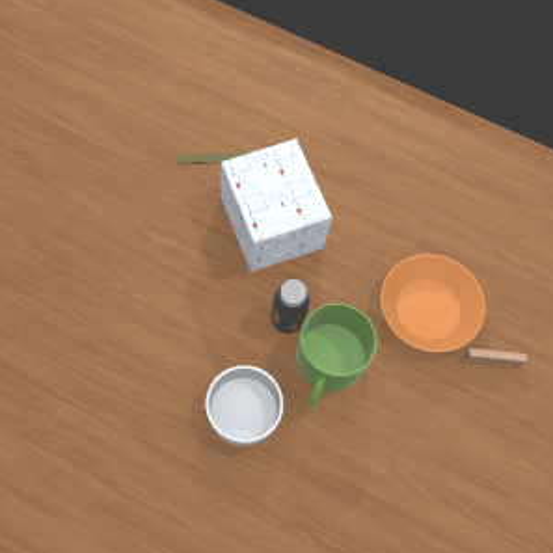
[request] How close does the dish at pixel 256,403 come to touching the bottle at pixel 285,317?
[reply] 6.4 cm
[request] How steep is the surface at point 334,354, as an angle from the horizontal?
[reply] 0 degrees
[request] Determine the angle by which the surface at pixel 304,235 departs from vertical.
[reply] 1 degree
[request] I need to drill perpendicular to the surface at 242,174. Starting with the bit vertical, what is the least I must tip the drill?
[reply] 0 degrees
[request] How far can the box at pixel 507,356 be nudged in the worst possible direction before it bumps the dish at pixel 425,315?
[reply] 0.9 cm
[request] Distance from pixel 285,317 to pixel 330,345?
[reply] 8.1 cm
